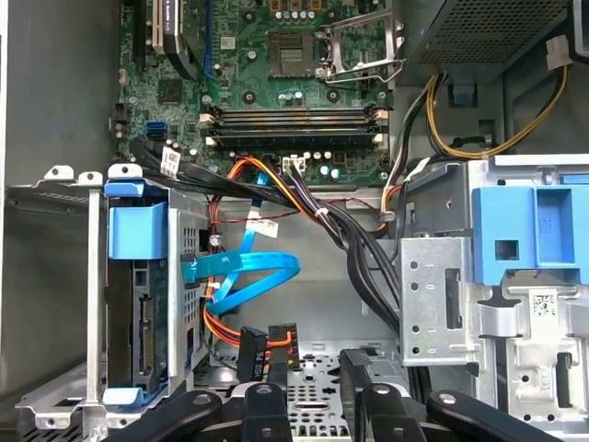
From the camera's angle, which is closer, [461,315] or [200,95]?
[461,315]

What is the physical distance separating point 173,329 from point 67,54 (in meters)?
0.211

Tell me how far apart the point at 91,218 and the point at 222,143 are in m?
0.146

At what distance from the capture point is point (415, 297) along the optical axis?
0.173 m

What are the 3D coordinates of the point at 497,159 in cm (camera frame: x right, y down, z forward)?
(9.6, -3.1, 16.9)

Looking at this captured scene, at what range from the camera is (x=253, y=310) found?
13.22 inches

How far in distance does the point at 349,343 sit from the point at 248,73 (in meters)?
0.261

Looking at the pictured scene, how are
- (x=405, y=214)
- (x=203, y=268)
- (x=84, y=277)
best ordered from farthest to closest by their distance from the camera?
1. (x=84, y=277)
2. (x=405, y=214)
3. (x=203, y=268)

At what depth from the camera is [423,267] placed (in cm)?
17.3

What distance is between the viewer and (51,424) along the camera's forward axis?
0.582 feet

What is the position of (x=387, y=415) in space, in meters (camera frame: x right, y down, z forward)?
(0.026, 0.051, 0.097)

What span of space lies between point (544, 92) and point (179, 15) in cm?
27.8

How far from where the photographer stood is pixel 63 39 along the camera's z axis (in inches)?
9.87

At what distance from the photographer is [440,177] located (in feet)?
0.665

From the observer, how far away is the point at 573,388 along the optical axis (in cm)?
17.1

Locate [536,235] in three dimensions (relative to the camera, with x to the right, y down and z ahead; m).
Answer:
(0.110, 0.005, 0.163)

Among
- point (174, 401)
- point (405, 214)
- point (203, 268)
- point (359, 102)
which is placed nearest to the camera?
point (174, 401)

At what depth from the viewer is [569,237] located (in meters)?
0.166

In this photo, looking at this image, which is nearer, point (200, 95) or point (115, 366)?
point (115, 366)

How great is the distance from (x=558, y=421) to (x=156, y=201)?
0.227 m

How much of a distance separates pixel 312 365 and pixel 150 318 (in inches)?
6.24

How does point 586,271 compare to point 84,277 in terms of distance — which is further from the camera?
point 84,277

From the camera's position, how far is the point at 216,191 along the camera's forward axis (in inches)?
10.47
